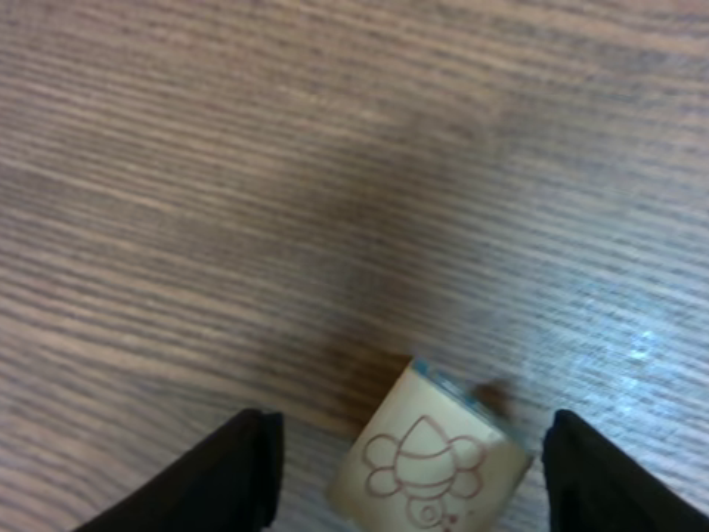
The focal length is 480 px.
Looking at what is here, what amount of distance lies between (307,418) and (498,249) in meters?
0.067

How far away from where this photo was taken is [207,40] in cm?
15.0

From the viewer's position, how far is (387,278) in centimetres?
12.9

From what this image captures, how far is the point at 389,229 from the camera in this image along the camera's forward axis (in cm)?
13.1

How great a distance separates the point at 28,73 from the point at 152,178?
58mm

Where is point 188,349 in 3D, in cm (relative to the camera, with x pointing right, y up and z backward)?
(-4.6, -2.3, -13.8)

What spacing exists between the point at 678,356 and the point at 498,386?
1.77 inches

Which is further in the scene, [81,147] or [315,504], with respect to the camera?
[81,147]

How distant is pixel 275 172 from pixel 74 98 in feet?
0.235

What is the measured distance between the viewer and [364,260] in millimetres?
131

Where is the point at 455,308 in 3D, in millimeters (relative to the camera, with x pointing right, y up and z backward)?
(27, -11, -124)

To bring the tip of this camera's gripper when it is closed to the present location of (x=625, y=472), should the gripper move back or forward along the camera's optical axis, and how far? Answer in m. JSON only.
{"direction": "back", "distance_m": 0.030}

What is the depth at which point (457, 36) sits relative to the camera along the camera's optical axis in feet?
0.441

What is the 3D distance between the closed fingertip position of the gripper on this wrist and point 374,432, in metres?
0.004

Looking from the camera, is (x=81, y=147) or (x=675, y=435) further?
(x=81, y=147)

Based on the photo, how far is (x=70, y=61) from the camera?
159 millimetres

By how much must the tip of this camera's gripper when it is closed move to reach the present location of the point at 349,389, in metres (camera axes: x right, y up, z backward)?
(-0.009, 0.001, -0.032)

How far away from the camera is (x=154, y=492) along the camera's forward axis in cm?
6.5

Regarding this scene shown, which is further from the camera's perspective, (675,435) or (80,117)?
(80,117)

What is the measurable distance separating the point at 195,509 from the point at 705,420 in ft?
0.376

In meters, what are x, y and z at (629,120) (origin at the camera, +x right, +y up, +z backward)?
(0.073, 0.039, -0.121)

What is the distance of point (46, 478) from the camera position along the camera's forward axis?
14.1cm

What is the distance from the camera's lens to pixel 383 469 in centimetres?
9.2

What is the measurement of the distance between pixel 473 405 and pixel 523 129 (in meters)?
0.077

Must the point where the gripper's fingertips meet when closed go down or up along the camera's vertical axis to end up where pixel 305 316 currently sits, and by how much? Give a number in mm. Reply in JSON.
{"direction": "up", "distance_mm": 20}
